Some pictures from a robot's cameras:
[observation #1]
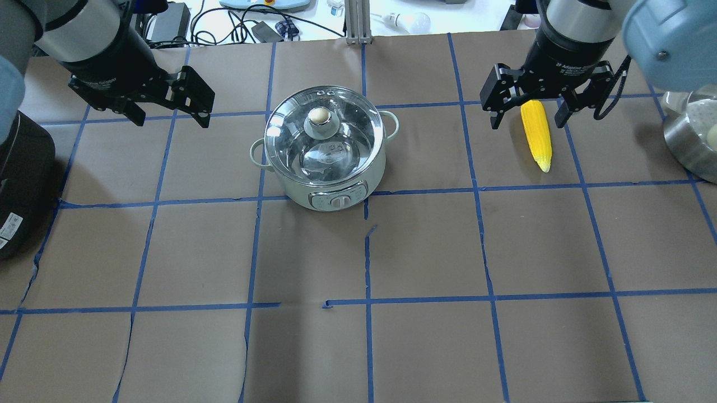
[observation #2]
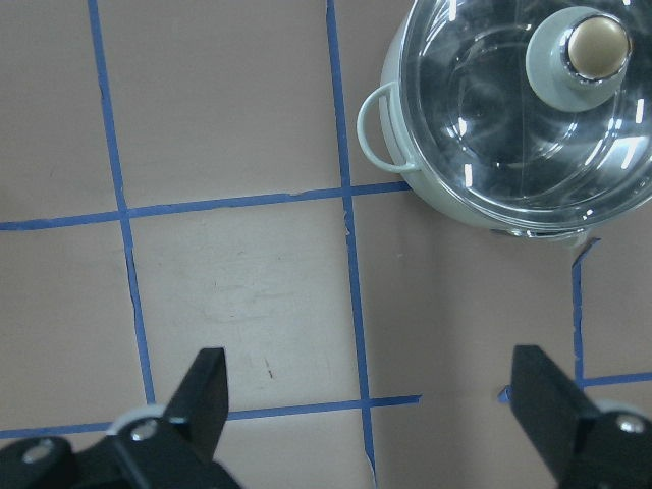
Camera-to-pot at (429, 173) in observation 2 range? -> 35.8 cm.
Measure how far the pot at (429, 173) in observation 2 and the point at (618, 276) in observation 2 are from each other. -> 29.2 cm.
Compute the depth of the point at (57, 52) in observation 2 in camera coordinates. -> 48.3 cm.
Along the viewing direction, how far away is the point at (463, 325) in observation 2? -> 51.6 cm.
